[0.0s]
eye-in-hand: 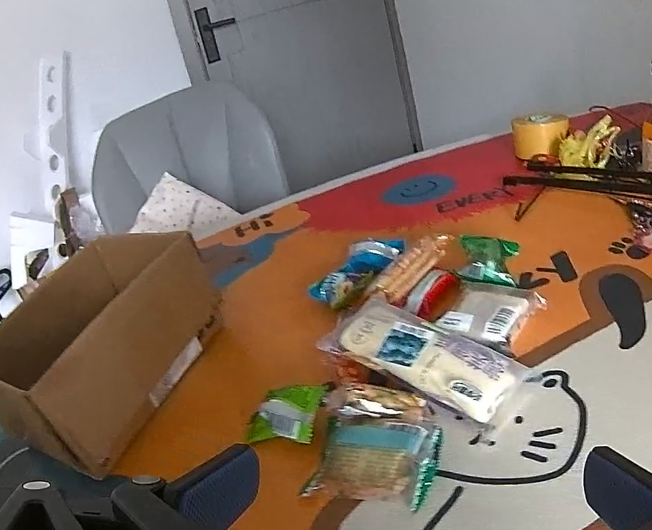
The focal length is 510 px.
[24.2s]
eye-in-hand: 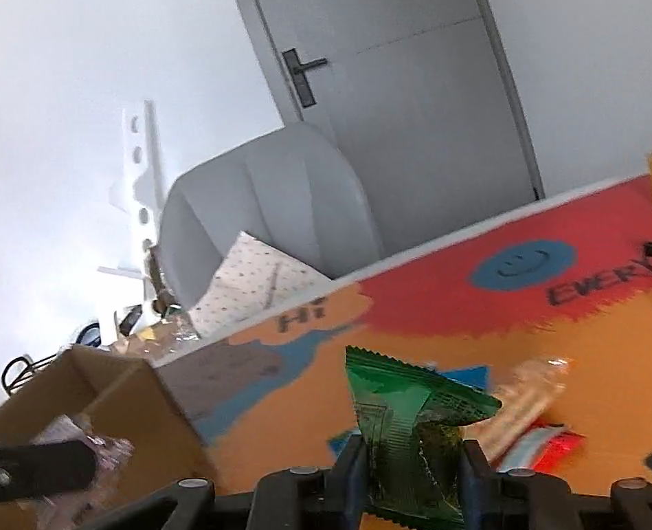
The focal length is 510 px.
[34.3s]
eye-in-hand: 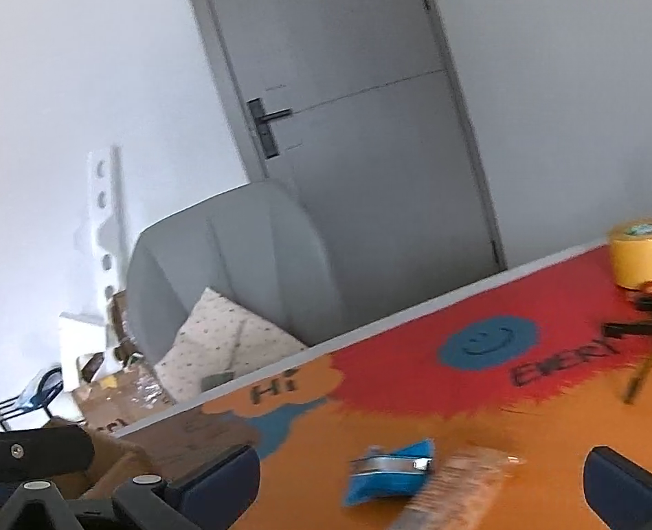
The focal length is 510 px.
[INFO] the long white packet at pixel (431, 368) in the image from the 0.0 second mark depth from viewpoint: 30.7 cm
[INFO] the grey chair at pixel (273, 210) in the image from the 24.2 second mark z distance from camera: 115.2 cm
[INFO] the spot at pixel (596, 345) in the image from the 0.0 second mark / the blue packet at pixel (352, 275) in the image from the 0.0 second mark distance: 21.4 cm
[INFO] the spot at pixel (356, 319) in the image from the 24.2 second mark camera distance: 46.3 cm
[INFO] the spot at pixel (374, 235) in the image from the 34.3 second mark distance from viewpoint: 205.0 cm
